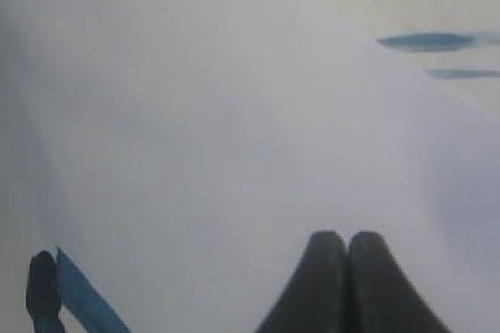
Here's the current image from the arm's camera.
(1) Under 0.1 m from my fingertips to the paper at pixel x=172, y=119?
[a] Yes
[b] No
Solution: a
